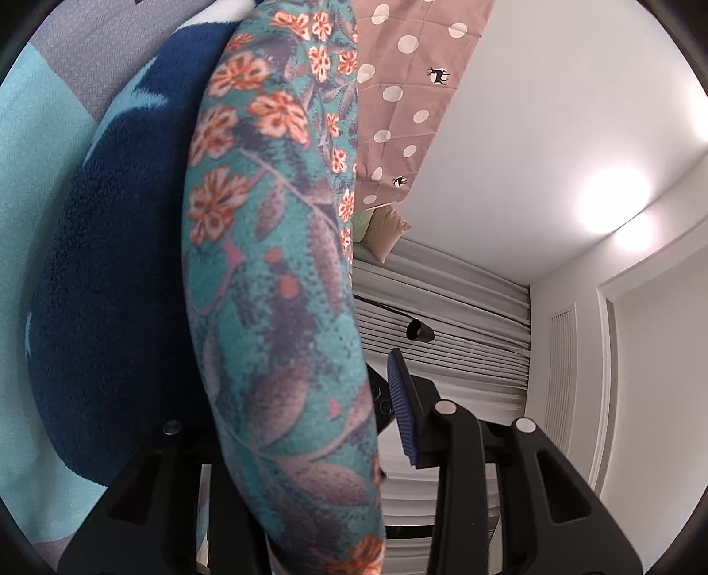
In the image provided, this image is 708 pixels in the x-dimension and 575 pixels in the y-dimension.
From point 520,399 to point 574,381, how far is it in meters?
0.501

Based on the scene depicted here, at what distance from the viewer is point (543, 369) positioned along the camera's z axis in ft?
5.167

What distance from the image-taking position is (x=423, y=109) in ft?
2.715

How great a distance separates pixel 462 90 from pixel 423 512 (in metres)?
2.325

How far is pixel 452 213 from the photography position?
1.538 metres

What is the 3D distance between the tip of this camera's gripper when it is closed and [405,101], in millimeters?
953

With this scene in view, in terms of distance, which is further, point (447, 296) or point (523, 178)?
point (447, 296)

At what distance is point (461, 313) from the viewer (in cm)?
182.3

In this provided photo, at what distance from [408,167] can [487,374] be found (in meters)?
1.465

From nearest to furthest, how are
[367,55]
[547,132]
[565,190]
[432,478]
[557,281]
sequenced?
[367,55]
[547,132]
[565,190]
[432,478]
[557,281]

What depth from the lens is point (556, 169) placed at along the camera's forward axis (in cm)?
99.7

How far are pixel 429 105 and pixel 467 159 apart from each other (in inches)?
17.63

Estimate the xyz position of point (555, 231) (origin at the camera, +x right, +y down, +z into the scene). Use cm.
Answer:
(136.0, -36.8, 139.7)

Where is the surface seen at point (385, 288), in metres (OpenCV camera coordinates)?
(0.236, 0.005, 1.781)

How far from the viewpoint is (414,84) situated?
0.703 m

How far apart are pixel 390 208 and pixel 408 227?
0.494ft

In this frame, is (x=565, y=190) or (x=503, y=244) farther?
(x=503, y=244)

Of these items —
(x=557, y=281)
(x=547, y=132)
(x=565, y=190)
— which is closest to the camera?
(x=547, y=132)

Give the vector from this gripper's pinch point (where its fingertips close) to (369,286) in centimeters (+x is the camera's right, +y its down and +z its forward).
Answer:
(13.1, -4.4, 163.8)

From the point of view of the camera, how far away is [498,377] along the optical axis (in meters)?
1.698

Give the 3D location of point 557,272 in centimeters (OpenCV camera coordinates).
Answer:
(166.6, -12.1, 172.2)

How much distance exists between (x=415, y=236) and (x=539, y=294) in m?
1.199

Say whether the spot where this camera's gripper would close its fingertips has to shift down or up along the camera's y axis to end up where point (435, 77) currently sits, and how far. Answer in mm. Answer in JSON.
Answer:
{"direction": "up", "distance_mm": 746}

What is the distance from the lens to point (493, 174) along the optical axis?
3.906 ft

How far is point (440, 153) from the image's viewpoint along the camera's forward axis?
3.812 feet

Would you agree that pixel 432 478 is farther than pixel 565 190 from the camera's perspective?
Yes
